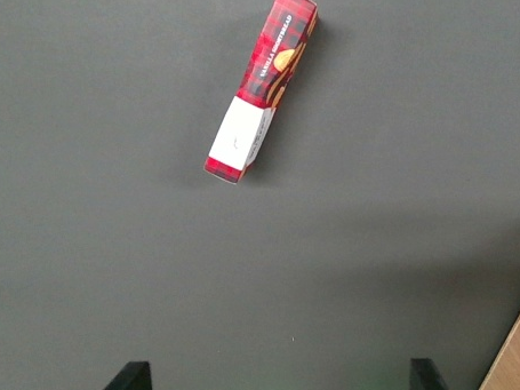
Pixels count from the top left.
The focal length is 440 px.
- If the end effector travels 80 centimetres straight along where it's pointed, does it stop short of the box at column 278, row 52? True or false?
= false
- Find the gripper-frame vertical offset from the pointing axis to the box. I need it in centimetres. Roughly is fine. Digits only. Use signs: + is down.
= -18
